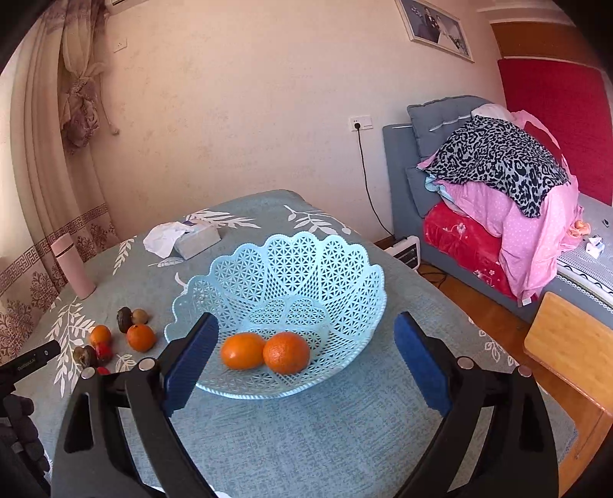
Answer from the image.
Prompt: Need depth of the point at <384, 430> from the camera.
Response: 4.8 inches.

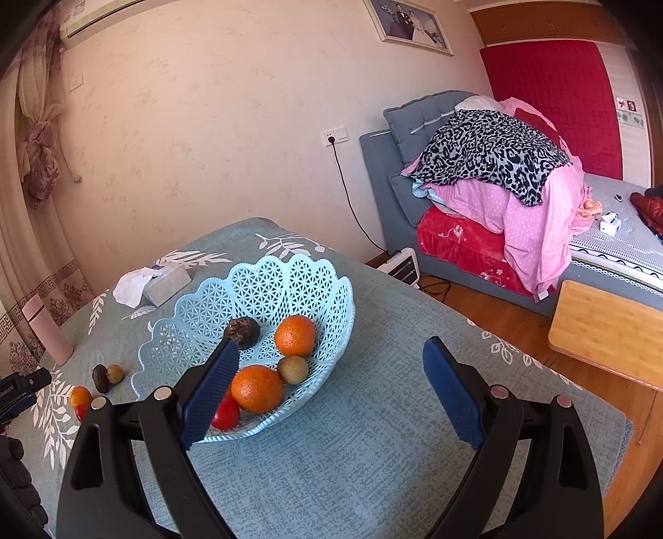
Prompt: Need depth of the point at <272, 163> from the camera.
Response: 47.7 inches.

